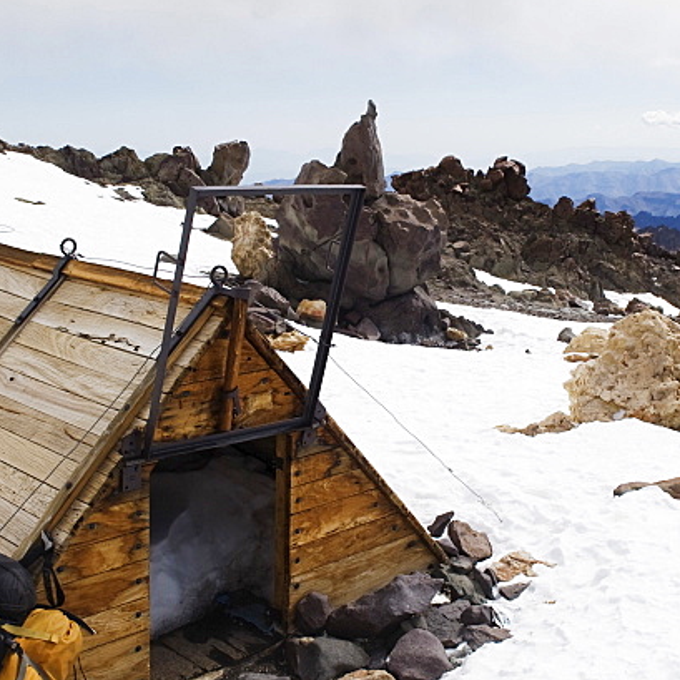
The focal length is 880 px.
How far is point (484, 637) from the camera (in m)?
6.64
